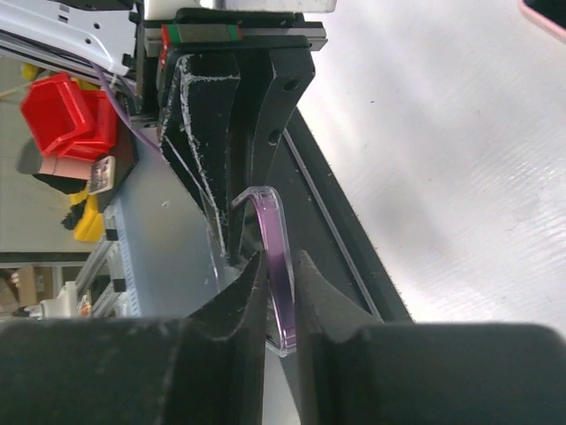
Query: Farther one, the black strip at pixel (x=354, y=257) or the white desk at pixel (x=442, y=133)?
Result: the black strip
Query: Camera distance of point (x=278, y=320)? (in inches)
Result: 5.8 inches
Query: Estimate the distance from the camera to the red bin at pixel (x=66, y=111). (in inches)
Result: 29.2 inches
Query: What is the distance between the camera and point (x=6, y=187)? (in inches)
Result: 95.1 inches
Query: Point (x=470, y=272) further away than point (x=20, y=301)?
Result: no
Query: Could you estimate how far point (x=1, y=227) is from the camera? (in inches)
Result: 89.4 inches
